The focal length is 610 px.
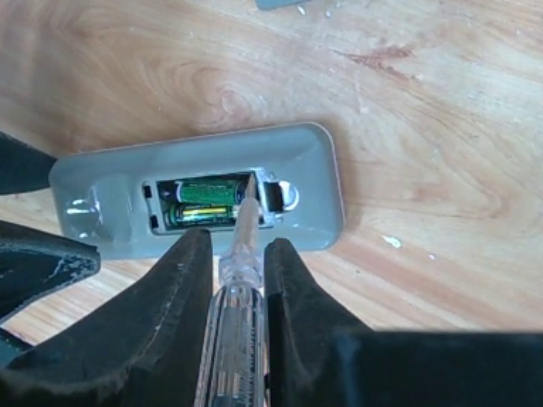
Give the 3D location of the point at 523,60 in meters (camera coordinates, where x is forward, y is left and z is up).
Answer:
(0.207, -0.086, 0.049)

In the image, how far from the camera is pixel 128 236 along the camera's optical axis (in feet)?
0.851

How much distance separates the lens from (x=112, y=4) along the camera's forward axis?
0.258 m

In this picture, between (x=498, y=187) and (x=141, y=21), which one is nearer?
(x=498, y=187)

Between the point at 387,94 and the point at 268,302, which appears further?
the point at 387,94

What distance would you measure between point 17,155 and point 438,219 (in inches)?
7.12

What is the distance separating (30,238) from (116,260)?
2.95 inches

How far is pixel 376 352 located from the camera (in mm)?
34

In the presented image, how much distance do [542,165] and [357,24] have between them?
0.271 ft

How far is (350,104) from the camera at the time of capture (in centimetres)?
23.2

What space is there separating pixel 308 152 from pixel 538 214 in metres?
0.085

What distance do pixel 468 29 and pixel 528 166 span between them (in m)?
0.053

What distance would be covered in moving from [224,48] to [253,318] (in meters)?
0.155

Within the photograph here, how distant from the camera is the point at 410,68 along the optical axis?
8.69 inches

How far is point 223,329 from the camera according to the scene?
0.363ft

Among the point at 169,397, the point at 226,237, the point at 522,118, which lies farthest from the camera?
the point at 226,237

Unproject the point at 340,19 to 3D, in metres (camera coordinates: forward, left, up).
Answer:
(0.225, -0.026, 0.069)

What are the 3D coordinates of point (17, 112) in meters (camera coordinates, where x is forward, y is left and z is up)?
(0.291, 0.123, 0.044)

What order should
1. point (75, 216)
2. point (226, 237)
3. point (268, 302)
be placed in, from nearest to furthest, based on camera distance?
point (268, 302)
point (226, 237)
point (75, 216)

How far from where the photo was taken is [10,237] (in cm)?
21.2

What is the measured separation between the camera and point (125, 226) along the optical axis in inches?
10.19

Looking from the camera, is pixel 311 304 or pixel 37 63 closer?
pixel 311 304

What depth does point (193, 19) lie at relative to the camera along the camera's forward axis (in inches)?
9.68
